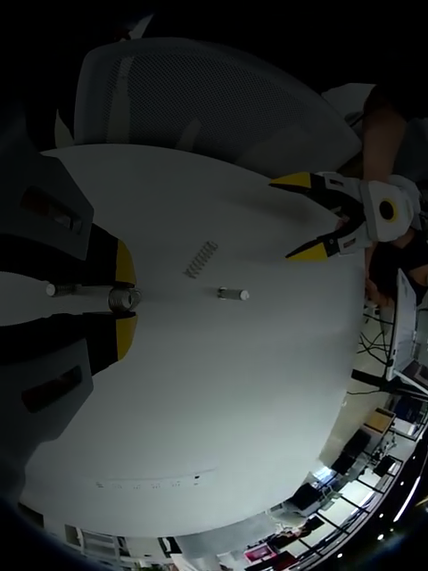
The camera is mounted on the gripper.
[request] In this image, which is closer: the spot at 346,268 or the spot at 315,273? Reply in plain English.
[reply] Should be the spot at 315,273.
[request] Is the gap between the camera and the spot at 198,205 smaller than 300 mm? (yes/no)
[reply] yes
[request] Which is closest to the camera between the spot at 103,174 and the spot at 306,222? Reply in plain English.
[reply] The spot at 103,174, it seems.
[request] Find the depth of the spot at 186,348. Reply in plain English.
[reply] It's roughly 233 mm from the lens.
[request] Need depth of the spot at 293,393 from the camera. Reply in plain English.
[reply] Somewhere near 327 mm.
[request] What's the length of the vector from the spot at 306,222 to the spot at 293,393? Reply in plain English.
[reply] It's about 340 mm.
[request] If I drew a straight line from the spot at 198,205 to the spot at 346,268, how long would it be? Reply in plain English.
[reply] Just about 374 mm.
